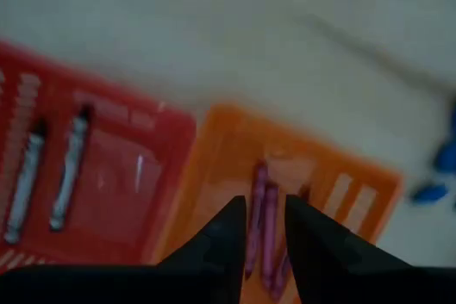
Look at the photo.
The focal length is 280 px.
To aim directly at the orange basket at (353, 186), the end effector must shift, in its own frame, down.
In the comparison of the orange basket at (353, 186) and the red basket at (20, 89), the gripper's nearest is the orange basket.
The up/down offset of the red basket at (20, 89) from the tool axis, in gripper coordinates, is 3.5 cm up.
